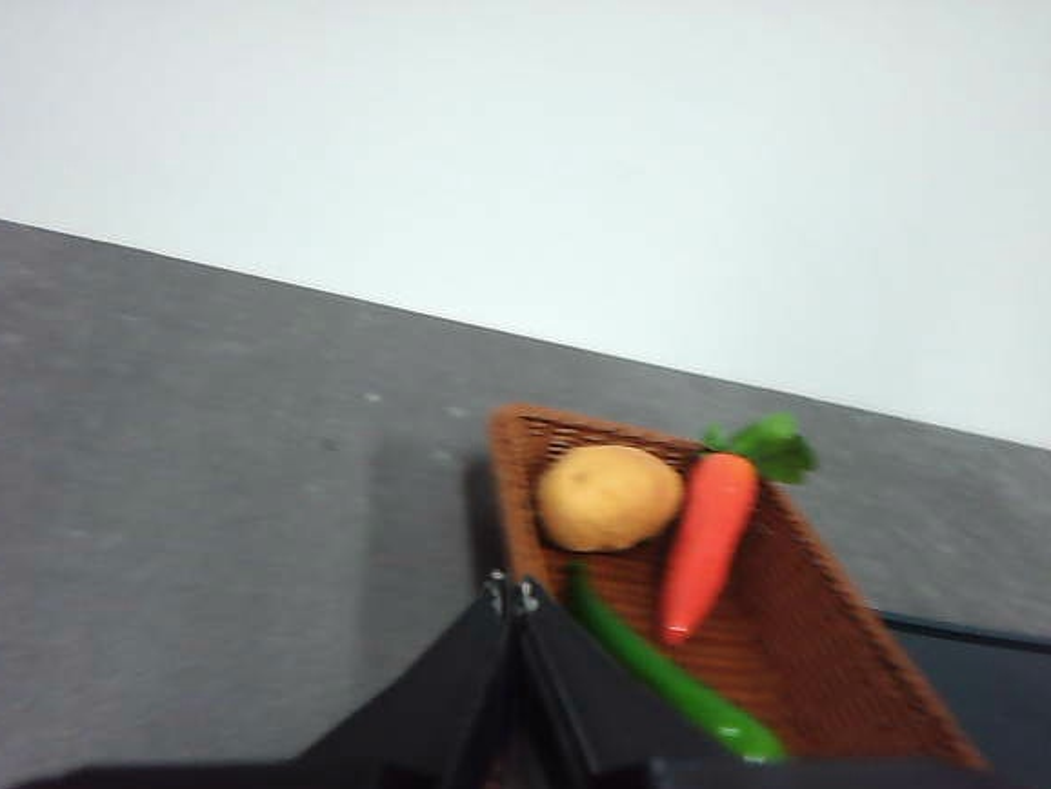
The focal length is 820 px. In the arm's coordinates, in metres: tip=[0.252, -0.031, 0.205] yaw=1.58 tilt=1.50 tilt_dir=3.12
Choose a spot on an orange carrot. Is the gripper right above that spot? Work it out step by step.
Orange carrot: pixel (711, 544)
Spot straight below the gripper: below the image
Offset right in the image ≈ 0.157 m
Offset up in the image ≈ 0.286 m
Image right, in the arm's axes = (cos(yaw), sin(yaw)) = (cos(1.58), sin(1.58)) = (-0.009, 1.000)
Image up, in the arm's axes = (-sin(yaw), cos(yaw)) = (-1.000, -0.009)
Move = offset right × image right + offset up × image up = 0.157 × (-0.009, 1.000) + 0.286 × (-1.000, -0.009) = (-0.287, 0.154) m
New position = tip + move = (0.252, -0.031) + (-0.287, 0.154) = (-0.035, 0.123) m
Length of the move = √((-0.287)² + 0.154²) = 0.326 m
Lined up (within 0.02 m)? 0.326 ≥ 0.02, so no
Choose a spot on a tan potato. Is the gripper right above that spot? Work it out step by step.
Tan potato: pixel (608, 497)
Spot straight below the gripper: below the image
Offset right in the image ≈ 0.092 m
Offset up in the image ≈ 0.291 m
Image right, in the arm's axes = (cos(yaw), sin(yaw)) = (cos(1.58), sin(1.58)) = (-0.009, 1.000)
Image up, in the arm's axes = (-sin(yaw), cos(yaw)) = (-1.000, -0.009)
Move = offset right × image right + offset up × image up = 0.092 × (-0.009, 1.000) + 0.291 × (-1.000, -0.009) = (-0.292, 0.089) m
New position = tip + move = (0.252, -0.031) + (-0.292, 0.089) = (-0.040, 0.058) m
Length of the move = √((-0.292)² + 0.089²) = 0.305 m
Lined up (within 0.02 m)? 0.305 ≥ 0.02, so no
